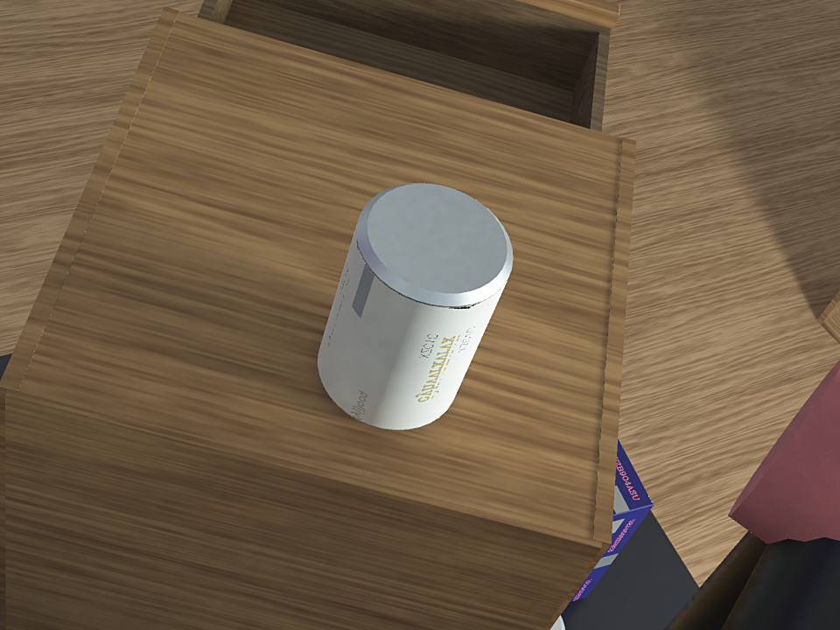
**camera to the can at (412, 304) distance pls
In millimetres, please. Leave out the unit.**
599

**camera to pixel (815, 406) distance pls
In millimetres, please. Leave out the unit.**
503

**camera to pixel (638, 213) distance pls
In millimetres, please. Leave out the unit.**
2576

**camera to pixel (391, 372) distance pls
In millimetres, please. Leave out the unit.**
638

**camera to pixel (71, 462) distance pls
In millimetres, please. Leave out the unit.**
678

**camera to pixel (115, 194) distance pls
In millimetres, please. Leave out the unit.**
732

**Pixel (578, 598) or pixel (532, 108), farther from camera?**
pixel (578, 598)

